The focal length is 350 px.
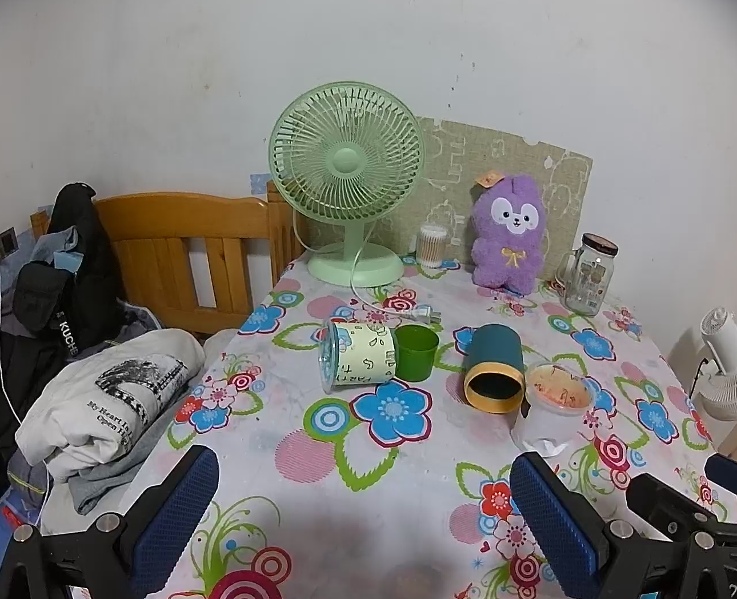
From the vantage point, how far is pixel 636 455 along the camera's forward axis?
0.29 m

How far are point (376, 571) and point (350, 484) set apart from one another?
0.267 ft

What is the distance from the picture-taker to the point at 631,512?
22.4 centimetres

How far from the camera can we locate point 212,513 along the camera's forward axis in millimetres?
224

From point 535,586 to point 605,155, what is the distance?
72.7cm

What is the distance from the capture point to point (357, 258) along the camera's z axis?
588 mm

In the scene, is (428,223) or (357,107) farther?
(428,223)

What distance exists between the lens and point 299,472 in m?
0.27

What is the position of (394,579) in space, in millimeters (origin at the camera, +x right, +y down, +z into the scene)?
(20, 197, 191)

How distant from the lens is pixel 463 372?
1.330 feet

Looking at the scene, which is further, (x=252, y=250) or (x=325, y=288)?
(x=252, y=250)

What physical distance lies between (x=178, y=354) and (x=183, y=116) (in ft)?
1.68

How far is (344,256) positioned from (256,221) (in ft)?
0.71

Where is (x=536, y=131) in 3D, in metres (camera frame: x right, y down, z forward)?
(0.317, -0.332, 0.563)

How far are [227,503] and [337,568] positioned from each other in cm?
10.6

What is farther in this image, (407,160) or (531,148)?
(531,148)

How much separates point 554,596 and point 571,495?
21.4 cm

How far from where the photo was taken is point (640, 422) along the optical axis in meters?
0.33

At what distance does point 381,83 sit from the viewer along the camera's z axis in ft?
1.86

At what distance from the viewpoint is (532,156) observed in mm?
589

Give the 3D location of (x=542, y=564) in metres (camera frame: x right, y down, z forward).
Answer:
(0.143, 0.205, 0.195)

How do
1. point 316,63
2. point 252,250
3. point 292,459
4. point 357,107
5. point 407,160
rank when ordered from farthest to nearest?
point 252,250, point 316,63, point 407,160, point 357,107, point 292,459

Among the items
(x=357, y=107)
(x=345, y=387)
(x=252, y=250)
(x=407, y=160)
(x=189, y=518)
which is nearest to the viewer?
(x=189, y=518)
